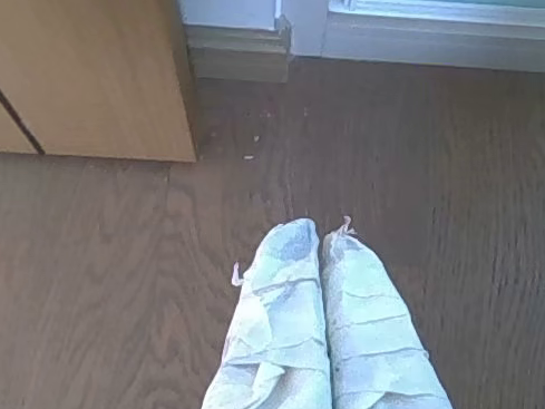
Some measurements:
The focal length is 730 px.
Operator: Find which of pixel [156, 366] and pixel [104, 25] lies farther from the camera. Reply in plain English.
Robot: Pixel [156, 366], it's more distant.
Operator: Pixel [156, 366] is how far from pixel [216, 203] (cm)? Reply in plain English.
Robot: Roughly 17.2 centimeters in a straight line.
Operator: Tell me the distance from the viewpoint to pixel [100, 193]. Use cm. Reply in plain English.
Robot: Around 72.3 centimeters.
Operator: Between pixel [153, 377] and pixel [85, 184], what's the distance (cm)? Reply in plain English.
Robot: Just about 20.7 centimeters.
